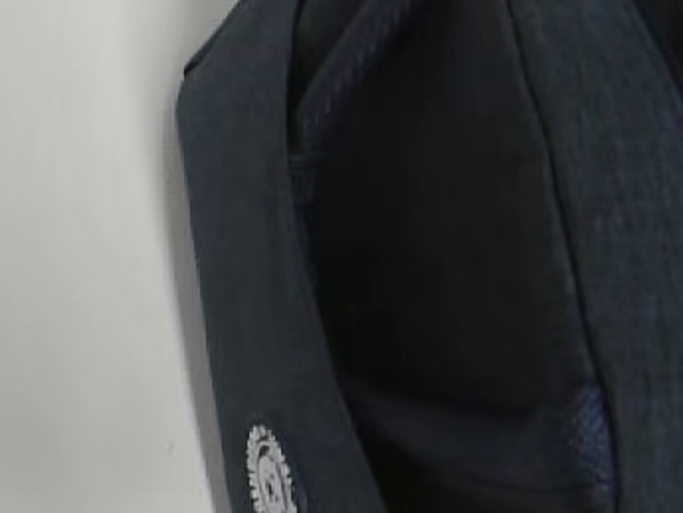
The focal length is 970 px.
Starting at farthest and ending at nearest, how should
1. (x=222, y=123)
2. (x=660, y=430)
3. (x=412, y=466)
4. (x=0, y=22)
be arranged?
(x=0, y=22) > (x=222, y=123) > (x=412, y=466) > (x=660, y=430)

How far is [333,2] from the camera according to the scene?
238mm

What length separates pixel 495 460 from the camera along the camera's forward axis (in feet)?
0.628

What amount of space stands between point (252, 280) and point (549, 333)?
114 mm

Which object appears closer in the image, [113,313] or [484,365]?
[484,365]

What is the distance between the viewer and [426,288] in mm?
218

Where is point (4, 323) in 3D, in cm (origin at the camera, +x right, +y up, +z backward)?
(-10.7, -2.1, -32.6)

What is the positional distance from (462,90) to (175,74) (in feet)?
0.632

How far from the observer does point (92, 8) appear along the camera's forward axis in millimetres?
369

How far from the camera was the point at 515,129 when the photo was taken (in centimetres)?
18.7

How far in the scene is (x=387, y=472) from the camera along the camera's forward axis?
22.9 centimetres

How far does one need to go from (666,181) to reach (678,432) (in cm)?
4.7

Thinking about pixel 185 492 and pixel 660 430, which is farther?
pixel 185 492

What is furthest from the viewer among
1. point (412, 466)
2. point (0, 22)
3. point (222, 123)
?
point (0, 22)

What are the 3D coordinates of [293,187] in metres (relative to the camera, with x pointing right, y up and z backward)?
(-0.012, 0.018, -0.254)

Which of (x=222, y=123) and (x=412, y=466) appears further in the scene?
(x=222, y=123)

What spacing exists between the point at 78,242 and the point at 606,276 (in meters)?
0.214

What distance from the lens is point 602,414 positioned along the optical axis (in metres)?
0.171

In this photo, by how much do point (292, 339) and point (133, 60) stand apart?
0.543ft

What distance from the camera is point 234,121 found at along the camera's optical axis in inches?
11.20

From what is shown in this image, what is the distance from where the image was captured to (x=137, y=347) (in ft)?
1.097

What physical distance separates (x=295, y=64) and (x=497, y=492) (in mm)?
120

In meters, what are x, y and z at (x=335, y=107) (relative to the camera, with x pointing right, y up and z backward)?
(-0.002, 0.037, -0.240)
